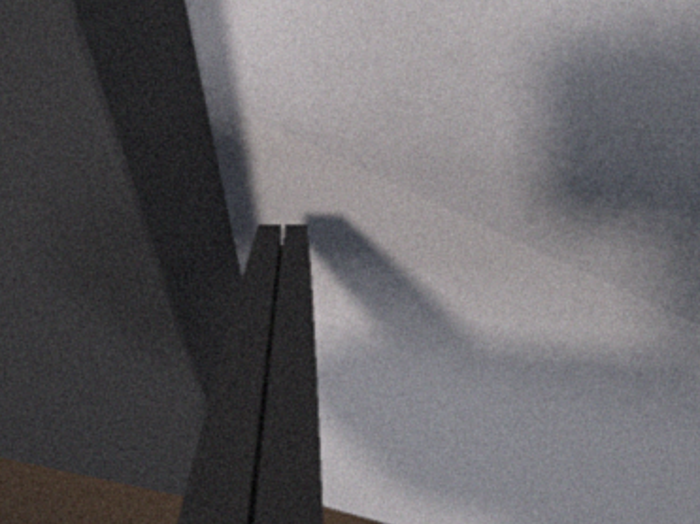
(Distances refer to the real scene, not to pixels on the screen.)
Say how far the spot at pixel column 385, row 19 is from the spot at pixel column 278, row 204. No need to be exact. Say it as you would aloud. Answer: six centimetres
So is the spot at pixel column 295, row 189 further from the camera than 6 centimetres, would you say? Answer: yes
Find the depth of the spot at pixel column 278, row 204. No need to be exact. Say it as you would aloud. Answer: fourteen centimetres
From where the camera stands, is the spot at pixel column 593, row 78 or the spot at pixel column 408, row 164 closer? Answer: the spot at pixel column 593, row 78
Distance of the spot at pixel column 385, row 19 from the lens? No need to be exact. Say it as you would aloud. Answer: ten centimetres
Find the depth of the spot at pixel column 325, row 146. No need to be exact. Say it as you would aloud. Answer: thirteen centimetres
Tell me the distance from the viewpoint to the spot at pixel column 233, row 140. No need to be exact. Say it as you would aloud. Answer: thirteen centimetres
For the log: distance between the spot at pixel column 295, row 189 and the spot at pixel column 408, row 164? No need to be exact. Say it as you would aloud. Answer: three centimetres
